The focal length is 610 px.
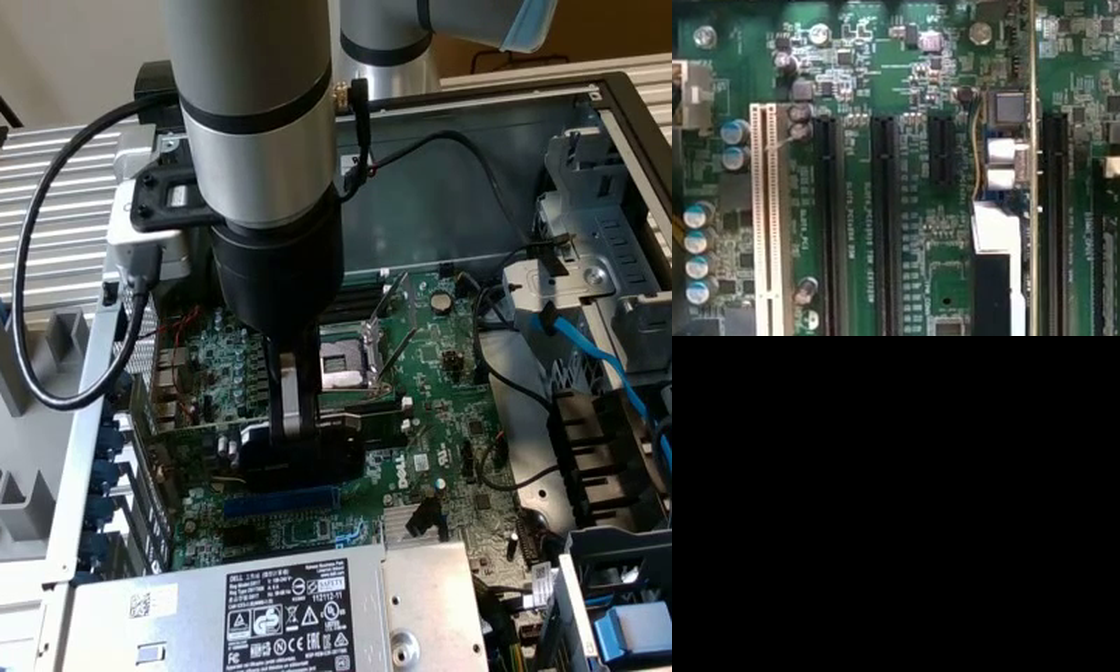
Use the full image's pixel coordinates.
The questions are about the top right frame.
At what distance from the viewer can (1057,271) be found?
22.1cm

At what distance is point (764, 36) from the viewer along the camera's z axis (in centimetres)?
22.6

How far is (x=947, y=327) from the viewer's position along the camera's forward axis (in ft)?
0.749

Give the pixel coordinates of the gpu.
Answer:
(992, 308)

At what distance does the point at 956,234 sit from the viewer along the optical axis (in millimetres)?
226

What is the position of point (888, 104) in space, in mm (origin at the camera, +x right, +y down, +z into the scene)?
(-2, -23, 224)

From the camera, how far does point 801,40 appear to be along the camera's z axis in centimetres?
22.5

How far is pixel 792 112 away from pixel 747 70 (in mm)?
24

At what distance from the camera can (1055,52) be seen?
219 mm

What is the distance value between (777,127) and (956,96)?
0.064m

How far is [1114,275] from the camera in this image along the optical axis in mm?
219

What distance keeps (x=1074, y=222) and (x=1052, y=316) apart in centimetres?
3.6

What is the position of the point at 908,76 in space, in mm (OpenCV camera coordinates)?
(5, -34, 223)

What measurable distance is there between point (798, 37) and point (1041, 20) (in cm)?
8.9

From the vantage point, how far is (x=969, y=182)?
0.224 metres
